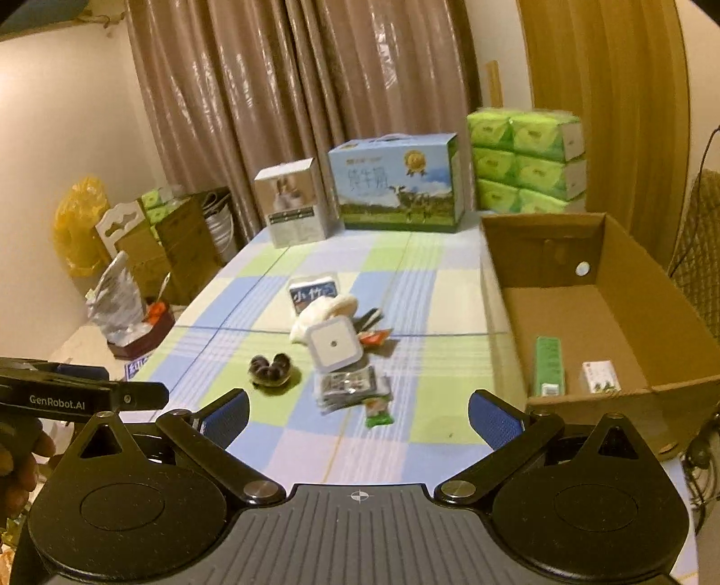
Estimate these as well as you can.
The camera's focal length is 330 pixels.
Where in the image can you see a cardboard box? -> <585, 311>
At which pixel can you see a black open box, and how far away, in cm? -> The camera can't see the black open box from here.
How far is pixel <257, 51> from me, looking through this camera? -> 125.3 centimeters
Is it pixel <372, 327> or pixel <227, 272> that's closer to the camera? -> pixel <372, 327>
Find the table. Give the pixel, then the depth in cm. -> <432, 428>, 34.7 centimeters
